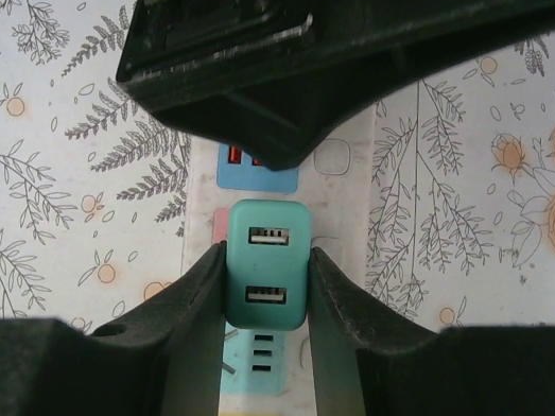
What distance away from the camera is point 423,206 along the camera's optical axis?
8.41 inches

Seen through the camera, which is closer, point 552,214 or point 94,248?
point 94,248

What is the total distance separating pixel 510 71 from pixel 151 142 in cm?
19.0

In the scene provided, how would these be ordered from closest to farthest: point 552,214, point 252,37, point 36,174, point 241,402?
1. point 252,37
2. point 241,402
3. point 36,174
4. point 552,214

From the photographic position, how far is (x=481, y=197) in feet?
0.713

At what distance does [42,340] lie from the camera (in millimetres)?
34

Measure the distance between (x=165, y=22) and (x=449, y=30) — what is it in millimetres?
64

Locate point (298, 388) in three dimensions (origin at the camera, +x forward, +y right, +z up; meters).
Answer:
(0.175, 0.009, -0.076)

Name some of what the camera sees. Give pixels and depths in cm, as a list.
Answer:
- strip (345, 161): 17.8 cm
- USB charger plug (267, 261): 12.8 cm

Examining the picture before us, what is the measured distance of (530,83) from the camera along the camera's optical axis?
0.221 m

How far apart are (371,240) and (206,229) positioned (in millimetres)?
86

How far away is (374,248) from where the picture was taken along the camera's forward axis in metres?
0.211

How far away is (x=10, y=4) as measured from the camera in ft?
0.632

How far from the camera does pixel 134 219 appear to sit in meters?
0.198

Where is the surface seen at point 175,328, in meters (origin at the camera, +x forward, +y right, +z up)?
(0.076, -0.019, -0.022)

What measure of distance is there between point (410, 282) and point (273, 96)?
13.6cm

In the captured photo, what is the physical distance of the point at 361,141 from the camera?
179 mm

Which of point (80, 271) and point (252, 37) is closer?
point (252, 37)
